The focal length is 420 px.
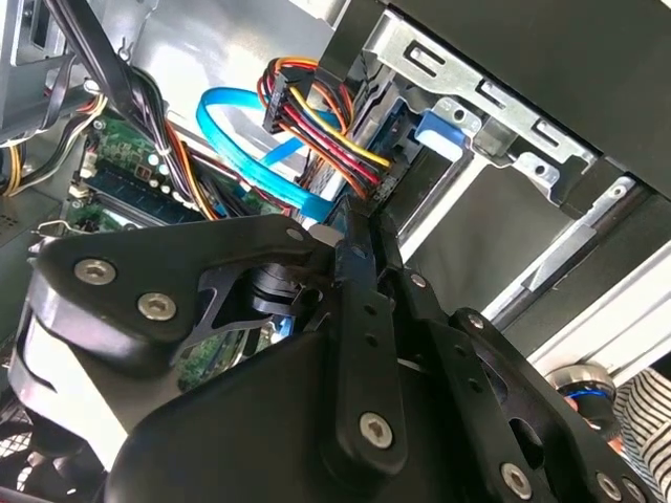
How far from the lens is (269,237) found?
0.359 ft

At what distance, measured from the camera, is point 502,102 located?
0.12 metres

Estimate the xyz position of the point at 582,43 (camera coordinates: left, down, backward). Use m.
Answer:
(-0.066, -0.055, -0.110)

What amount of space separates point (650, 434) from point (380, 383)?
2.500 feet

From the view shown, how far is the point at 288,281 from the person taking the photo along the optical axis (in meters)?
0.11

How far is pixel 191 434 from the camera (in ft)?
0.20

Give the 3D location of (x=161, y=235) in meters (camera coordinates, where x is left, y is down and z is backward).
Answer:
(0.037, -0.003, -0.090)

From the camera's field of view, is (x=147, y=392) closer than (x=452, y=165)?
Yes

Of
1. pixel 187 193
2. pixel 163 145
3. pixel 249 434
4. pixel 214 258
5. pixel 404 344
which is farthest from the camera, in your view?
pixel 187 193

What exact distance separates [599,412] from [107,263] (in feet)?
1.47

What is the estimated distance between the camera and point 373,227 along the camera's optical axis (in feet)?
0.50

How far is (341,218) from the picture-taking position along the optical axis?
0.15 m

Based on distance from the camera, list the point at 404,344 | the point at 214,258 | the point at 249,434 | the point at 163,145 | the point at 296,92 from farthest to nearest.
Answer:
the point at 163,145, the point at 296,92, the point at 404,344, the point at 214,258, the point at 249,434

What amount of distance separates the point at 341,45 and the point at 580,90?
69 mm

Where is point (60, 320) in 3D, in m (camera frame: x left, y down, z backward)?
(0.045, 0.012, -0.067)

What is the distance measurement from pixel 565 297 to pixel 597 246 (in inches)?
0.87

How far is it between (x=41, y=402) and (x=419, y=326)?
0.08 meters

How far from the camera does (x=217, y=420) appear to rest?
0.06 meters

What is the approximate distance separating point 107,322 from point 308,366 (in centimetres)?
3.7

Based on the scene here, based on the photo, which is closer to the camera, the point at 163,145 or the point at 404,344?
the point at 404,344

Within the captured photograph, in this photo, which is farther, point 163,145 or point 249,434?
point 163,145

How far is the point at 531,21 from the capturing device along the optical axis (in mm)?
108

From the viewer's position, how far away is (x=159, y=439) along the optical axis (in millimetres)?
57
